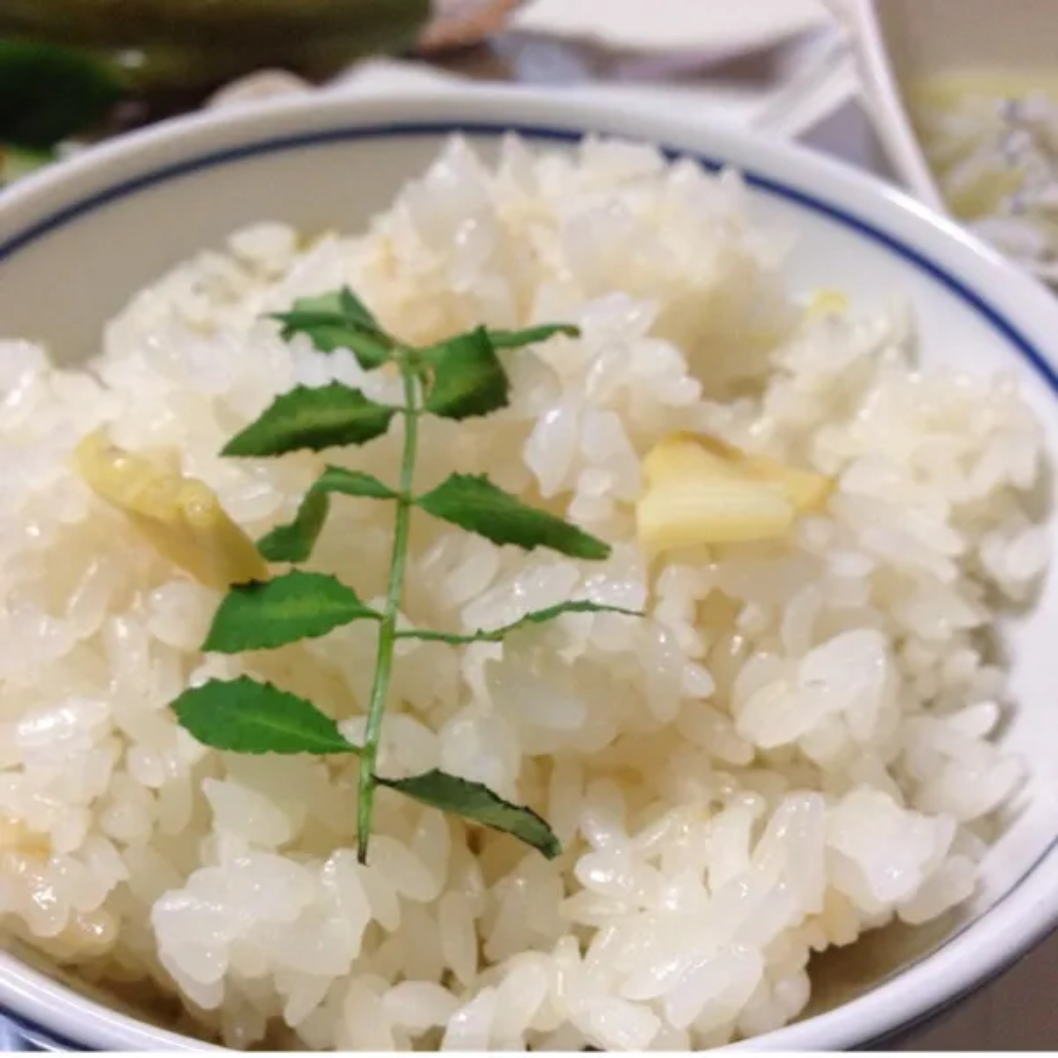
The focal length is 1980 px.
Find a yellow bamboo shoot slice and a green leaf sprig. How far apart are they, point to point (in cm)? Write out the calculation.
Yellow bamboo shoot slice: pixel (171, 514), depth ≈ 18.8 cm
Green leaf sprig: pixel (337, 602), depth ≈ 18.3 cm
Gap in the image plane ≈ 1.8 cm
Depth gap = 18.8 - 18.3 = 0.5 cm
Distance = √(gap in the image plane² + depth gap²) = √(1.8² + 0.5²) = 1.9 cm
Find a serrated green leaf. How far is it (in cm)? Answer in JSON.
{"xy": [515, 625], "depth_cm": 18.3}
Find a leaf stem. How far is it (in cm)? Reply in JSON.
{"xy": [388, 612], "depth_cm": 18.5}
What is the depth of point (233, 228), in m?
0.253
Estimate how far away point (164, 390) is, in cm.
21.0
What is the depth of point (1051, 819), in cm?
18.0
